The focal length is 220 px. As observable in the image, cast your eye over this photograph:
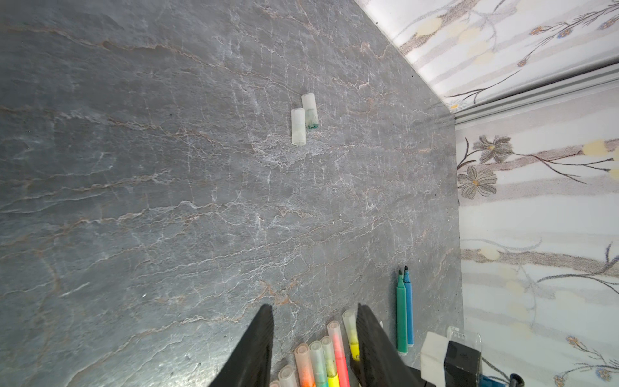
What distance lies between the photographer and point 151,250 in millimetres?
152

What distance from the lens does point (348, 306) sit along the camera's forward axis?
285 mm

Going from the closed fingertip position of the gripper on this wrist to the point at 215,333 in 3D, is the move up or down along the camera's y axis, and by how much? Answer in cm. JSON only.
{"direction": "down", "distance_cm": 5.7}

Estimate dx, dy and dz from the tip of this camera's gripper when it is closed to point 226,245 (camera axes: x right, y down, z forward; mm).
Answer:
(-76, -7, 92)

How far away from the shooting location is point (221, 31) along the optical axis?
7.75 inches

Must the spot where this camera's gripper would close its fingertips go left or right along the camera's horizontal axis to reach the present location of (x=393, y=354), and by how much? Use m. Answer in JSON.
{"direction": "right", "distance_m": 0.024}

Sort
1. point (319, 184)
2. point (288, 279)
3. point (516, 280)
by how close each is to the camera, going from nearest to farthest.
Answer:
1. point (288, 279)
2. point (319, 184)
3. point (516, 280)

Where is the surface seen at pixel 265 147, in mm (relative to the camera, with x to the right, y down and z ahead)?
(-51, -41, 218)

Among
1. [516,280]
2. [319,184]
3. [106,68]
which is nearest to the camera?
[106,68]

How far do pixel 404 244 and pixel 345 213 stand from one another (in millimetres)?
174

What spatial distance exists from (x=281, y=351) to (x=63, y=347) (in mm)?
157

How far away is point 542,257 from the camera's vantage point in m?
0.57

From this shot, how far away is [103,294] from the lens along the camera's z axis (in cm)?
13.5

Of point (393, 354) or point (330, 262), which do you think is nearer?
point (393, 354)

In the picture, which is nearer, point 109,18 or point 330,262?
point 109,18

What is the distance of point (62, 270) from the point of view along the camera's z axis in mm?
124

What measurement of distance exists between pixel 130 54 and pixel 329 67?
216 mm

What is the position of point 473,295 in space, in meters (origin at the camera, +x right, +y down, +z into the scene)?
(0.483, 0.300, 0.665)

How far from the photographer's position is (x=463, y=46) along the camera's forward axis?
48.5 centimetres

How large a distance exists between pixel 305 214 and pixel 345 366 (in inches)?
6.92

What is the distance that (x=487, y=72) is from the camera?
561mm

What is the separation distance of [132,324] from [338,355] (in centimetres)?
20.7

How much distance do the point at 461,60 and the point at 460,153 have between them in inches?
12.18

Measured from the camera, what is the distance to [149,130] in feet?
0.51

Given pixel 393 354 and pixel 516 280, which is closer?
pixel 393 354

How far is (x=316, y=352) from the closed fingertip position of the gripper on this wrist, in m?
0.17

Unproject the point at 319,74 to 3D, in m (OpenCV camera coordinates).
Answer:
(0.004, -0.140, 0.280)
